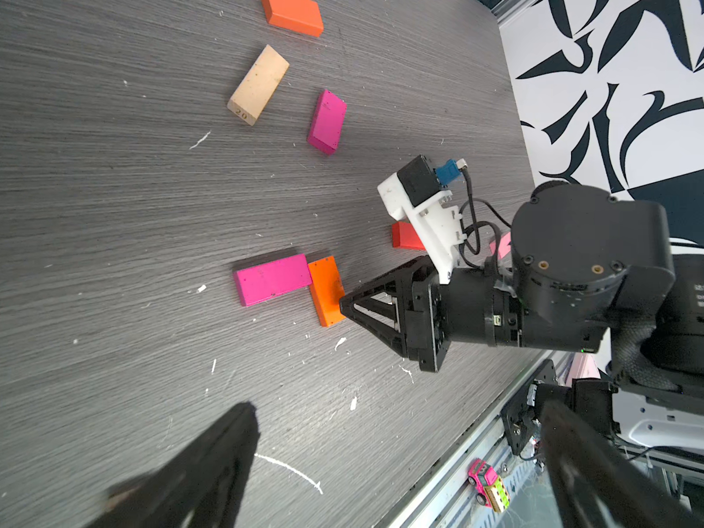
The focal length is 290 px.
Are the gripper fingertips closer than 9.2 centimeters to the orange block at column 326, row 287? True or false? False.
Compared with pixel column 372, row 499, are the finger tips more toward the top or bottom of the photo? Top.
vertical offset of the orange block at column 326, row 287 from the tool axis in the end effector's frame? Down: 6.8 centimeters.
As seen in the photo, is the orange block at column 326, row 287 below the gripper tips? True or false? False.
